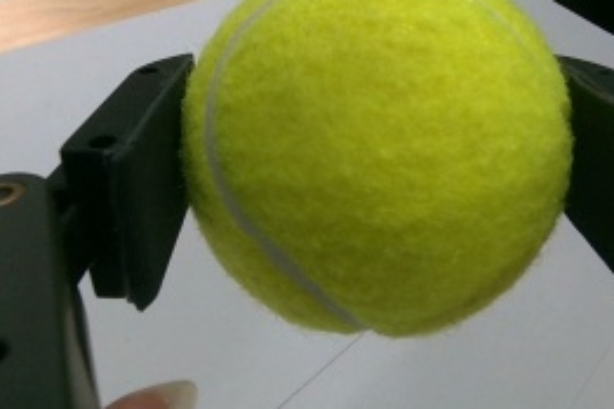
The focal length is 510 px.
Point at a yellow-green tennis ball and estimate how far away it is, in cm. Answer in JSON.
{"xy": [379, 137], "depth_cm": 7.6}
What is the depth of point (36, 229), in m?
0.066
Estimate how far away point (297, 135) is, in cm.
7.8
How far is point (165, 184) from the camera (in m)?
0.090
